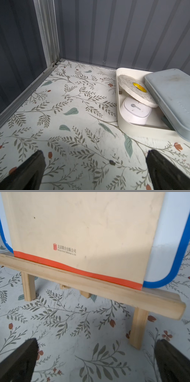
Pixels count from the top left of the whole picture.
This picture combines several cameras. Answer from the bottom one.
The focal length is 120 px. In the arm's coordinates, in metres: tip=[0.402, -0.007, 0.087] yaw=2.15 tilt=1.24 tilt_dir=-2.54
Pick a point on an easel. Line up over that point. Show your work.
Easel: at (88, 284)
Going straight down, the gripper lands at: (101, 368)
Offset right in the picture ~ -0.010 m
Offset up in the picture ~ 0.053 m
Picture right, in the arm's axes = (cos(yaw), sin(yaw)) = (cos(2.15), sin(2.15)) = (-0.547, 0.837)
Picture up, in the arm's axes = (-sin(yaw), cos(yaw)) = (-0.837, -0.547)
Move = offset right * picture right + offset up * picture up = -0.010 * (-0.547, 0.837) + 0.053 * (-0.837, -0.547) = (-0.039, -0.037) m
Goal = tip + move = (0.402, -0.007) + (-0.039, -0.037) = (0.363, -0.044) m
Distance to move = sqrt((-0.039)**2 + (-0.037)**2) = 0.054 m
Lined up before moving (within 0.02 m)? 0.054 >= 0.02, so no
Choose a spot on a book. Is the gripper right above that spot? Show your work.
Book: at (88, 213)
Going straight down, the gripper lands at: (101, 368)
Offset right in the picture ~ -0.005 m
Offset up in the picture ~ 0.078 m
Picture right, in the arm's axes = (cos(yaw), sin(yaw)) = (cos(2.15), sin(2.15)) = (-0.547, 0.837)
Picture up, in the arm's axes = (-sin(yaw), cos(yaw)) = (-0.837, -0.547)
Move = offset right * picture right + offset up * picture up = -0.005 * (-0.547, 0.837) + 0.078 * (-0.837, -0.547) = (-0.063, -0.047) m
Goal = tip + move = (0.402, -0.007) + (-0.063, -0.047) = (0.339, -0.054) m
Distance to move = sqrt((-0.063)**2 + (-0.047)**2) = 0.079 m
Lined up (within 0.02 m)? 0.079 >= 0.02, so no
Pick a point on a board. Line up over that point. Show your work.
Board: at (175, 223)
Going straight down, the gripper lands at: (101, 368)
Offset right in the picture ~ 0.062 m
Offset up in the picture ~ 0.061 m
Picture right, in the arm's axes = (cos(yaw), sin(yaw)) = (cos(2.15), sin(2.15)) = (-0.547, 0.837)
Picture up, in the arm's axes = (-sin(yaw), cos(yaw)) = (-0.837, -0.547)
Move = offset right * picture right + offset up * picture up = 0.062 * (-0.547, 0.837) + 0.061 * (-0.837, -0.547) = (-0.085, 0.019) m
Goal = tip + move = (0.402, -0.007) + (-0.085, 0.019) = (0.317, 0.012) m
Distance to move = sqrt((-0.085)**2 + 0.019**2) = 0.087 m
Lined up before moving (within 0.02 m)? 0.087 >= 0.02, so no
